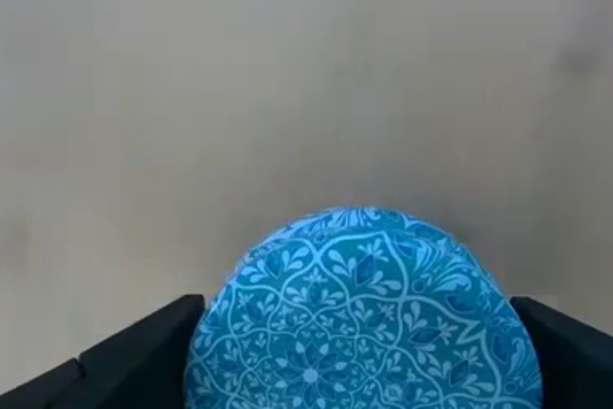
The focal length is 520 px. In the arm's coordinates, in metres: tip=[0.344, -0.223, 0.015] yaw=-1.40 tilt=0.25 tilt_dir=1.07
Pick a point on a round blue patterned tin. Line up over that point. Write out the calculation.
Round blue patterned tin: at (364, 361)
Spot straight below the gripper: (352, 319)
Error right in the image ≈ 0.005 m
Error up in the image ≈ 0.002 m
Image right, in the arm's axes = (cos(yaw), sin(yaw)) = (cos(-1.40), sin(-1.40)) = (0.170, -0.985)
Image up, in the arm's axes = (-sin(yaw), cos(yaw)) = (0.985, 0.170)
Move = error right × image right + error up × image up = 0.005 × (0.170, -0.985) + 0.002 × (0.985, 0.170) = (0.003, -0.005) m
New position = tip + move = (0.344, -0.223) + (0.003, -0.005) = (0.347, -0.228) m
Distance to move = √(0.003² + (-0.005)²) = 0.006 m
Already lined up (within 0.02 m)? 0.006 < 0.02, so yes
